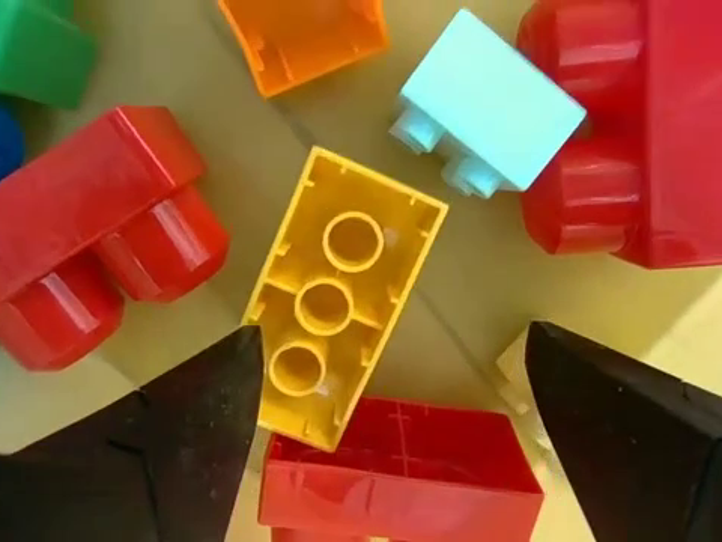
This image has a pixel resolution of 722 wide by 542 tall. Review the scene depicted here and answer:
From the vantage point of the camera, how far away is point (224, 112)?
125 mm

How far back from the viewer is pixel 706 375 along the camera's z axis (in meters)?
0.142

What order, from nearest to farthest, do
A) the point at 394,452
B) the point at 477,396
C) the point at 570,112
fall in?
1. the point at 570,112
2. the point at 394,452
3. the point at 477,396

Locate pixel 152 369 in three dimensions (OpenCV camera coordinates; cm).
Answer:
(-5.9, 2.8, 13.8)

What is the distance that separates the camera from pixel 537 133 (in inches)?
3.69

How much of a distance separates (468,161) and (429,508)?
7.5 centimetres

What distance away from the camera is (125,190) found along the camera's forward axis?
98 millimetres

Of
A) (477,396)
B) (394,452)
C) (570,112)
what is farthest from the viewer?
(477,396)

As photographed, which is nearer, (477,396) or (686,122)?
(686,122)

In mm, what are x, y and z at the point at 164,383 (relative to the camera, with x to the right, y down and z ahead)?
(-31, 18, 77)

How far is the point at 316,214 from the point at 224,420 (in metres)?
0.047

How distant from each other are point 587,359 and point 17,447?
156mm

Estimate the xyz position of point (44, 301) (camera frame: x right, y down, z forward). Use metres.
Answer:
(-0.069, 0.007, 0.106)

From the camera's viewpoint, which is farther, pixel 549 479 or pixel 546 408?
pixel 549 479

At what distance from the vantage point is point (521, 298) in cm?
13.6

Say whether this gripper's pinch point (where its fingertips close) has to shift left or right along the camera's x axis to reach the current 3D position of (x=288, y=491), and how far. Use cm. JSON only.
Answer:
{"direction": "left", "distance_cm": 2.6}

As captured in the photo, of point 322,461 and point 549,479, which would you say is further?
point 549,479

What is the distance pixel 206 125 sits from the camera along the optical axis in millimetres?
126

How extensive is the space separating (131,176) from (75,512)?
0.227 feet

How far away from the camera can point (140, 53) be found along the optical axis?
122mm

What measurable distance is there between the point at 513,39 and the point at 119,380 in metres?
0.140

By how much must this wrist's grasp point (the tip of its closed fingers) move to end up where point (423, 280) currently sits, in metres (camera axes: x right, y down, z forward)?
(0.006, -0.016, 0.025)

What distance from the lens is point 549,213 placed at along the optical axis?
109mm

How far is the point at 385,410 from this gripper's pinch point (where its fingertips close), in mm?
30

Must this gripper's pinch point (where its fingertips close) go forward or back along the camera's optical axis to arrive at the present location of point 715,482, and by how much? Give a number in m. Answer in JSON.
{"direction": "back", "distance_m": 0.050}

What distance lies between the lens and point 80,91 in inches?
4.69

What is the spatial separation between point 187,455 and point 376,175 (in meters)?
0.063
